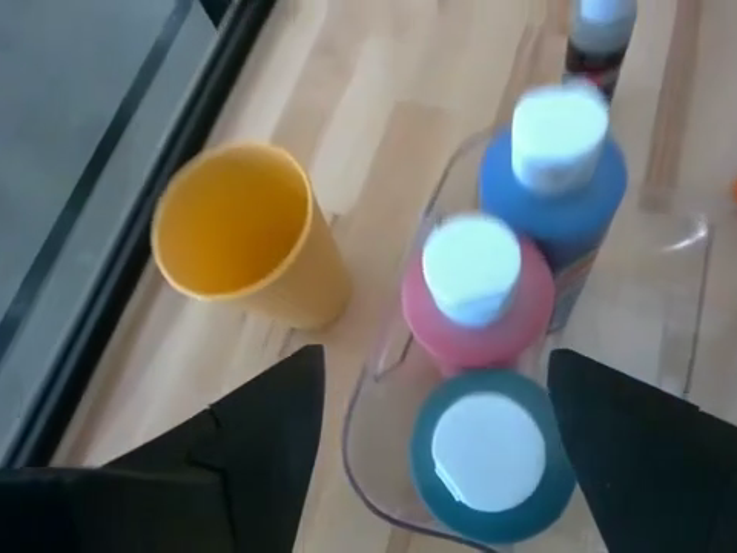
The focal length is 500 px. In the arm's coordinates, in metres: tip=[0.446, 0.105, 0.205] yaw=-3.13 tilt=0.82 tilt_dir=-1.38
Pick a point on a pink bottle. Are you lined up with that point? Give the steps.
Pink bottle: pixel (476, 300)
Going straight down, the gripper lands at: (447, 390)
Gap right in the picture ~ 0.009 m
Gap up in the picture ~ 0.024 m
Picture right, in the arm's axes = (cos(yaw), sin(yaw)) = (cos(-3.13), sin(-3.13)) = (-1.000, -0.012)
Picture up, in the arm's axes = (-sin(yaw), cos(yaw)) = (0.012, -1.000)
Move = gap right * picture right + gap up * picture up = 0.009 * (-1.000, -0.012) + 0.024 * (0.012, -1.000) = (-0.009, -0.024) m
Target = tip + move = (0.446, 0.105) + (-0.009, -0.024) = (0.437, 0.081) m
Length of the move = sqrt((-0.009)**2 + (-0.024)**2) = 0.026 m
Lined up (within 0.02 m)? 0.026 >= 0.02, so no
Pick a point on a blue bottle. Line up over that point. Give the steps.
Blue bottle: pixel (558, 175)
Going straight down, the gripper lands at: (447, 390)
Gap right in the picture ~ 0.037 m
Gap up in the picture ~ 0.062 m
Picture right, in the arm's axes = (cos(yaw), sin(yaw)) = (cos(-3.13), sin(-3.13)) = (-1.000, -0.012)
Picture up, in the arm's axes = (-sin(yaw), cos(yaw)) = (0.012, -1.000)
Move = gap right * picture right + gap up * picture up = 0.037 * (-1.000, -0.012) + 0.062 * (0.012, -1.000) = (-0.036, -0.062) m
Target = tip + move = (0.446, 0.105) + (-0.036, -0.062) = (0.410, 0.043) m
Length of the move = sqrt((-0.036)**2 + (-0.062)**2) = 0.072 m
Lined up before the move (within 0.02 m)? 0.072 >= 0.02, so no
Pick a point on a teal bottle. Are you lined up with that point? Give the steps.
Teal bottle: pixel (489, 452)
Going straight down, the gripper lands at: (447, 390)
Gap right in the picture ~ 0.010 m
Gap up in the picture ~ -0.015 m
Picture right, in the arm's axes = (cos(yaw), sin(yaw)) = (cos(-3.13), sin(-3.13)) = (-1.000, -0.012)
Picture up, in the arm's axes = (-sin(yaw), cos(yaw)) = (0.012, -1.000)
Move = gap right * picture right + gap up * picture up = 0.010 * (-1.000, -0.012) + (-0.015) * (0.012, -1.000) = (-0.010, 0.015) m
Target = tip + move = (0.446, 0.105) + (-0.010, 0.015) = (0.436, 0.120) m
Length of the move = sqrt((-0.010)**2 + 0.015**2) = 0.018 m
Lined up (within 0.02 m)? 0.018 < 0.02, so yes
